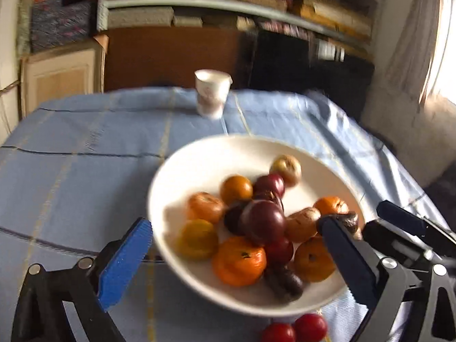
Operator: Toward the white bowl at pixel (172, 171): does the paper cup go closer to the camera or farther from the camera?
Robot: closer
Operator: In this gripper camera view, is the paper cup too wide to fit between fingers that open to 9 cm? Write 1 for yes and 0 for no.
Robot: 0
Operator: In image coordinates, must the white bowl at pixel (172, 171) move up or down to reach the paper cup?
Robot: up
